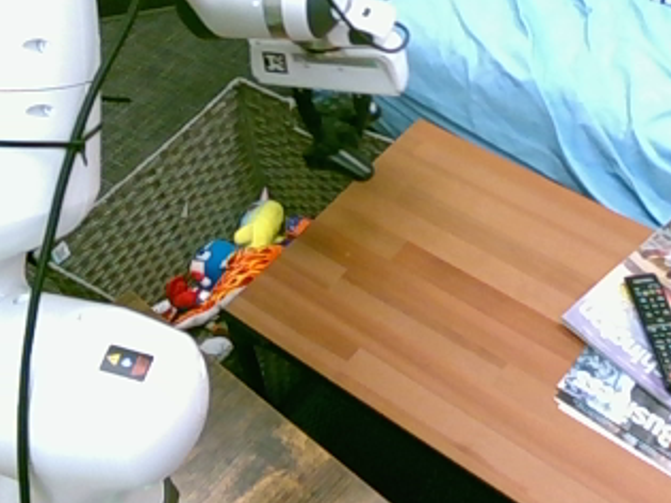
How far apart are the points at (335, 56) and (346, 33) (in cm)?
5.7
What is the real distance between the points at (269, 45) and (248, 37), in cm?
14.8
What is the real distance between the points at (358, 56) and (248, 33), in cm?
17.5
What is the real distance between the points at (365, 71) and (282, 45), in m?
0.11
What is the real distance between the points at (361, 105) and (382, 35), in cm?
12.7
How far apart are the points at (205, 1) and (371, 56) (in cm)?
23.5
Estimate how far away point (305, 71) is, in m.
1.06
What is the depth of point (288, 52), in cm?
104.7
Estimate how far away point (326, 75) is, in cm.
105.2
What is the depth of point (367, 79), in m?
1.04
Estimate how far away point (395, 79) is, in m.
1.03
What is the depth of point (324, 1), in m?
0.86
